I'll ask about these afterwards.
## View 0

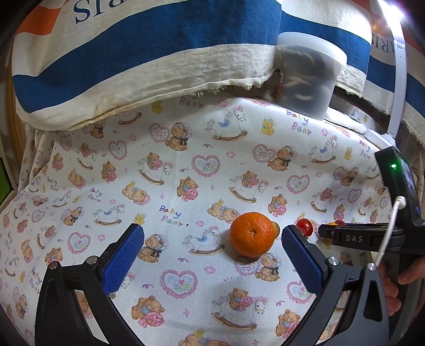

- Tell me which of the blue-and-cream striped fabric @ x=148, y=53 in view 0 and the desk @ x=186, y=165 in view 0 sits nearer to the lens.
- The blue-and-cream striped fabric.
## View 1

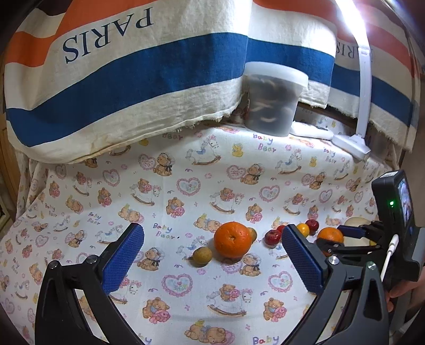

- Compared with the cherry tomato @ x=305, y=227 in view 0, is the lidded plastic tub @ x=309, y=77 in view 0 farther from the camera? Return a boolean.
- False
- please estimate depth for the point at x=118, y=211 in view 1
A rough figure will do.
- 10 inches.
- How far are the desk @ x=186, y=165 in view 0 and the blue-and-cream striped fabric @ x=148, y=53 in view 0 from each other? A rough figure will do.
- 6 inches.
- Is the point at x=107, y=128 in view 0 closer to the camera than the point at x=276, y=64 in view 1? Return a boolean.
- False
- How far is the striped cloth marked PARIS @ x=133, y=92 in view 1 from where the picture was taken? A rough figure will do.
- 6 inches.
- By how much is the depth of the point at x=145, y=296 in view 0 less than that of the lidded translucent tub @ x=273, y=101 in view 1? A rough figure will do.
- 4 inches.
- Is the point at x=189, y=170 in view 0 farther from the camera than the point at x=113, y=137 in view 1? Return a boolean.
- True
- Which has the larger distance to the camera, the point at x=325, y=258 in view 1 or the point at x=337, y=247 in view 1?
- The point at x=337, y=247 in view 1.
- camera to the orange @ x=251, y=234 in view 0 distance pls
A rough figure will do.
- 6 inches.
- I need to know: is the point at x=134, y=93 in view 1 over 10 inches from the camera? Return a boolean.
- False
